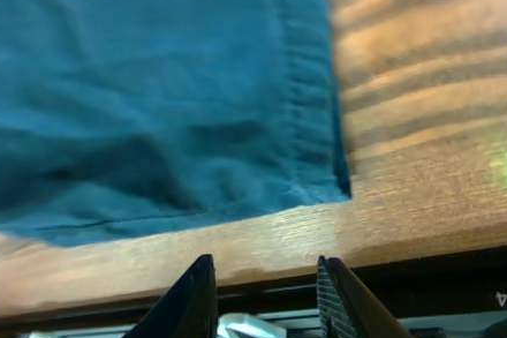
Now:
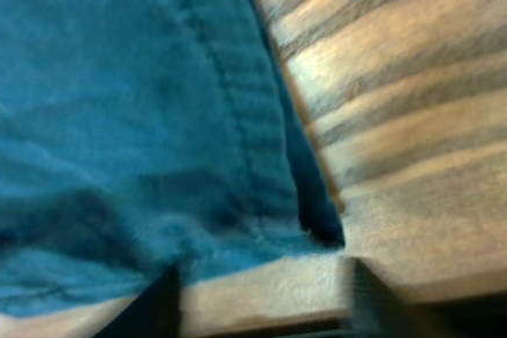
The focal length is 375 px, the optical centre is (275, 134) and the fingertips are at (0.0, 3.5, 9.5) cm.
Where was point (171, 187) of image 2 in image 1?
[221, 136]
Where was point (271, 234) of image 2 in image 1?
[304, 177]
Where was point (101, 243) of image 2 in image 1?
[148, 184]
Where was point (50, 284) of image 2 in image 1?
[98, 217]
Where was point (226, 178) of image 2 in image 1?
[272, 129]
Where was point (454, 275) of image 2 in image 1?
[432, 233]
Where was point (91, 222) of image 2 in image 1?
[142, 164]
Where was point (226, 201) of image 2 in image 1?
[269, 149]
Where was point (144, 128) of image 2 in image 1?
[211, 85]
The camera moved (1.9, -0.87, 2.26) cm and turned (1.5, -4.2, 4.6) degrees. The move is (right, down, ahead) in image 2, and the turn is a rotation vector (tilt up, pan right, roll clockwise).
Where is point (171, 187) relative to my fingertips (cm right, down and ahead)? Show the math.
In image 1: (221, 136)
Lens distortion: small
Without the rotation = (221, 136) rotated by (-1.5, 4.2, -4.6) degrees = (249, 149)
Disparity in x = 249 - 171 = 78 px
Pixels from centre = 249 - 275 = -26 px
Depth = (focal length * move right - pixels from centre * move ahead) / disparity = (375 * 1.9 - (-26) * 2.26) / 78 = (712.5 - (-58.76)) / 78 = 771.26 / 78 = 9.9 cm
Right of the camera = (x - centre x) * depth / focal length = (171 - 275) * 9.9 / 375 = -2.7 cm
Down from the camera = (y - centre y) * depth / focal length = (187 - 134) * 9.9 / 375 = 1.4 cm
From the fingertips = (right, down, depth) - fingertips = (-2.7, 1.4, 9.9) - (0.0, 3.5, 9.5) = (-2.7, -2.1, 0.4) cm
Between the fingers? maybe
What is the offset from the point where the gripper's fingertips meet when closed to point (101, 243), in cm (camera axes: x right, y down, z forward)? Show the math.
In image 1: (148, 184)
Lens distortion: small
Without the rotation = (148, 184) rotated by (-1.5, 4.2, -4.6) degrees = (182, 202)
Disparity in x = 182 - 101 = 81 px
Pixels from centre = 182 - 275 = -93 px
Depth = (focal length * move right - pixels from centre * move ahead) / disparity = (375 * 1.9 - (-93) * 2.26) / 81 = (712.5 - (-210.18)) / 81 = 922.68 / 81 = 11.4 cm
Right of the camera = (x - centre x) * depth / focal length = (101 - 275) * 11.4 / 375 = -5.3 cm
Down from the camera = (y - centre y) * depth / focal length = (243 - 134) * 11.4 / 375 = 3.3 cm
From the fingertips = (right, down, depth) - fingertips = (-5.3, 3.3, 11.4) - (0.0, 3.5, 9.5) = (-5.3, -0.2, 1.9) cm
Between the fingers? no
